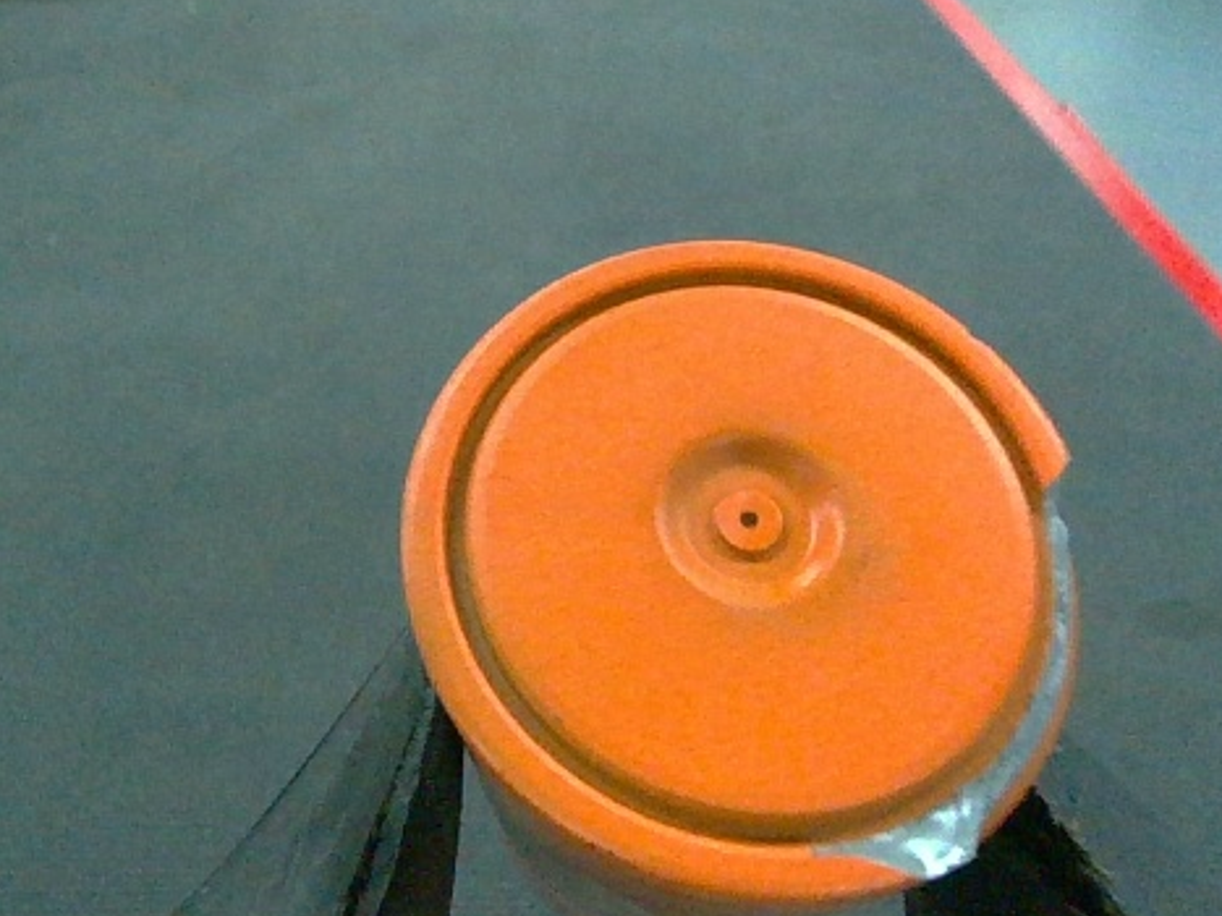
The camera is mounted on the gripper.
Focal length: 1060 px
(1) teleop here, will the orange cap at column 728, row 550 fit between the pads at 90 millimetres open? Yes or no?
Solution: Yes.
